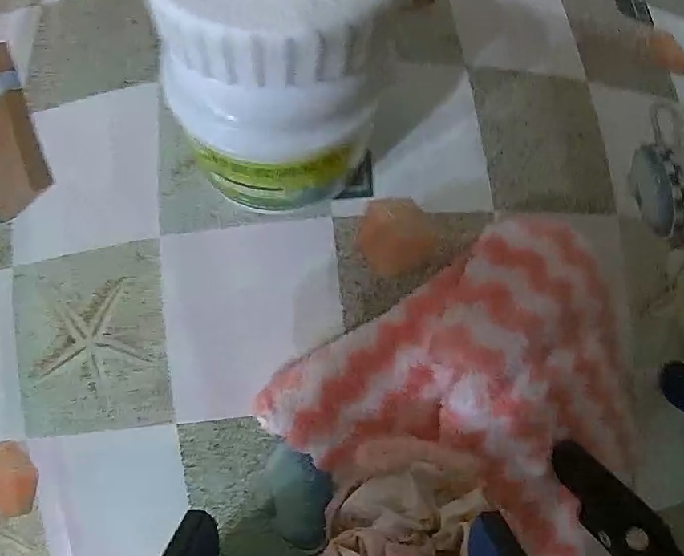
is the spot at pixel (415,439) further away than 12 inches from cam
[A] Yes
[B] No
[B] No
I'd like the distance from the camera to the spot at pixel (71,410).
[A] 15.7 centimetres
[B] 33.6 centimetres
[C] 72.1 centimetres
[A] 15.7 centimetres
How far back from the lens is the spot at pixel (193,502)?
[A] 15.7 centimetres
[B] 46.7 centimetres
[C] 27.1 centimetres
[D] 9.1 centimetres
[A] 15.7 centimetres
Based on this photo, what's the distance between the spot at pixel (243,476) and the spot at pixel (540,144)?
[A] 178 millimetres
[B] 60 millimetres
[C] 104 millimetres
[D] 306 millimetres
[A] 178 millimetres
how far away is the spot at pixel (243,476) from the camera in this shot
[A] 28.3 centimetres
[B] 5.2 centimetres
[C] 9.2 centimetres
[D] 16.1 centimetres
[D] 16.1 centimetres
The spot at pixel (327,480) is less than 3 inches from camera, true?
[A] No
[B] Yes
[A] No
